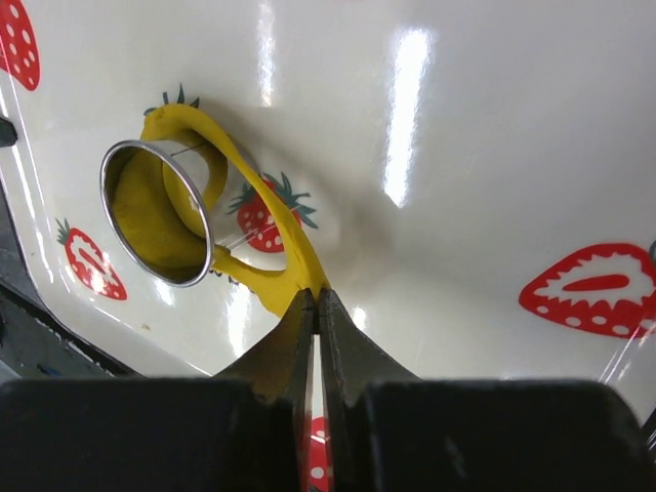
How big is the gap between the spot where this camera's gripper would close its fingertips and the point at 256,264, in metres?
0.06

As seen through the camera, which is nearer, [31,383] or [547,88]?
[31,383]

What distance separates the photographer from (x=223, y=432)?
32 millimetres

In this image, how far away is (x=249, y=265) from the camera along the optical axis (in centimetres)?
18.3

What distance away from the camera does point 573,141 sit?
12.0cm

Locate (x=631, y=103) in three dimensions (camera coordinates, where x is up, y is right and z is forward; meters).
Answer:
(0.035, 0.075, 0.110)

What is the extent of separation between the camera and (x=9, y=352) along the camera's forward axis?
0.45m

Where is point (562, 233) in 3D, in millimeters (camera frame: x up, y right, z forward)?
(4, 69, 130)

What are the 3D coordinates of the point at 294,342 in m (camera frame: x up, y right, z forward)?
(-0.021, -0.007, 0.096)

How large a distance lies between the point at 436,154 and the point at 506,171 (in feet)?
0.07

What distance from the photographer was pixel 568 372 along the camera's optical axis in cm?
14.6

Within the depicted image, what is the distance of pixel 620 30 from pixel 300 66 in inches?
3.64

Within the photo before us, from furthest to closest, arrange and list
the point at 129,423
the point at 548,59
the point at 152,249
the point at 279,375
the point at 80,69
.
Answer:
the point at 80,69 → the point at 152,249 → the point at 548,59 → the point at 279,375 → the point at 129,423

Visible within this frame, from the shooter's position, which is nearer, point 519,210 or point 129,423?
point 129,423

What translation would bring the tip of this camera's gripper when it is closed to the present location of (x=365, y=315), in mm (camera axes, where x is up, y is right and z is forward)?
(-11, 19, 32)

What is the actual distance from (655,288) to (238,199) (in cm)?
14.6

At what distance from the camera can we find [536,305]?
0.469ft

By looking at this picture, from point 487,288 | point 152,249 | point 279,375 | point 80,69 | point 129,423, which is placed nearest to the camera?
point 129,423

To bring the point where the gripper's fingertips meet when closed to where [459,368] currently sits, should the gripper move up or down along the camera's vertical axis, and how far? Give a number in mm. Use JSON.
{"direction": "down", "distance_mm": 29}

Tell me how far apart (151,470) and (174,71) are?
0.604 ft

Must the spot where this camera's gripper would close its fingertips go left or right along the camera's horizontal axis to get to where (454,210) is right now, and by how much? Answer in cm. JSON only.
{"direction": "right", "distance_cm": 4.4}

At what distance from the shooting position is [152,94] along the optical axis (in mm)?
195

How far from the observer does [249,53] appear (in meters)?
0.16

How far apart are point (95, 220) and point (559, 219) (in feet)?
0.80

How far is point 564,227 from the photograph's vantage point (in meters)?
0.13

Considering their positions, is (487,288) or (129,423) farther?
(487,288)
